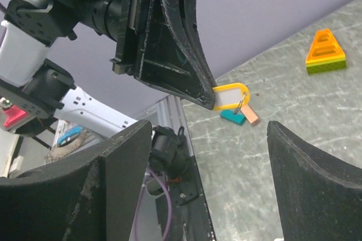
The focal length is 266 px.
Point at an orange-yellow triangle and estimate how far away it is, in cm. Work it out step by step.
Position in the image: (325, 53)
Opposite edges: (308, 53), (340, 47)
Apparent size = √((340 - 308)² + (53 - 47)²) = 33 px
Actual size ≈ 8.0 cm
Distance = focal length · actual size / apparent size = 266 · 8.0 / 33 = 64.5 cm
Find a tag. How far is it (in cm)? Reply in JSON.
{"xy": [231, 96], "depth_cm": 24.3}
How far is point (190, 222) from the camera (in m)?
0.587
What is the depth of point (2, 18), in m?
0.629
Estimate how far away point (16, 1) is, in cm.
30.5
